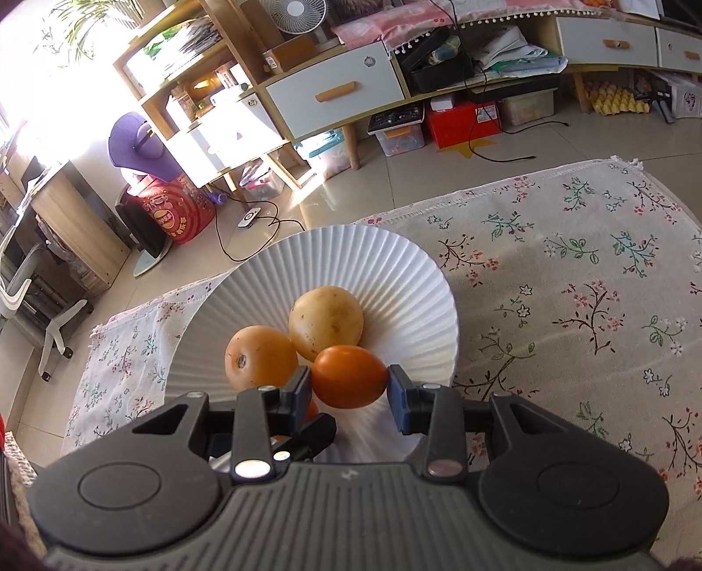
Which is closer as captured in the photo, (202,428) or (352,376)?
(202,428)

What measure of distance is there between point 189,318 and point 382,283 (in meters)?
0.24

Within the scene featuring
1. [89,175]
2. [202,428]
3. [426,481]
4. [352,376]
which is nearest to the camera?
[426,481]

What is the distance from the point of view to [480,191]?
0.28 m

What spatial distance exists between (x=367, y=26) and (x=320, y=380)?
95.0 centimetres

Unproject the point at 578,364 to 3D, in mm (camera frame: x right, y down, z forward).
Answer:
(133, 38, 151)

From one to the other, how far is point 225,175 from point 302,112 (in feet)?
1.21

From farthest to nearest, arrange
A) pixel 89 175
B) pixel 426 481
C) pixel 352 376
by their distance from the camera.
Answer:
1. pixel 89 175
2. pixel 352 376
3. pixel 426 481

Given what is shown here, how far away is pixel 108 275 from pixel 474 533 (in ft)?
6.33

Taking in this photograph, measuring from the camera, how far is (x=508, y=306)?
0.19 m

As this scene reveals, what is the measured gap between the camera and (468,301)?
0.21 m

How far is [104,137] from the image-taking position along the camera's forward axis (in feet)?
3.49

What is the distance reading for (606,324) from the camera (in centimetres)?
15.6

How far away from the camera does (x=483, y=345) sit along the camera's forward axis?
187 mm

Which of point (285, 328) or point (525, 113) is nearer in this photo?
point (285, 328)

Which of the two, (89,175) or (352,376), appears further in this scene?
(89,175)

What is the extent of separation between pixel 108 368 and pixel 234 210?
0.98 metres

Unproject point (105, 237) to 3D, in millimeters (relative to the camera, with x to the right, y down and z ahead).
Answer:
(-1363, -342, 1441)

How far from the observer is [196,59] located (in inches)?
26.99

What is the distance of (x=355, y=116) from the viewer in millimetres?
866

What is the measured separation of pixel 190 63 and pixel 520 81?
0.98 m

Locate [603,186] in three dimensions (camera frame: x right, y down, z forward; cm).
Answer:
(23.4, -10.3, 21.7)

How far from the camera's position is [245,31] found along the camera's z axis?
0.71 m
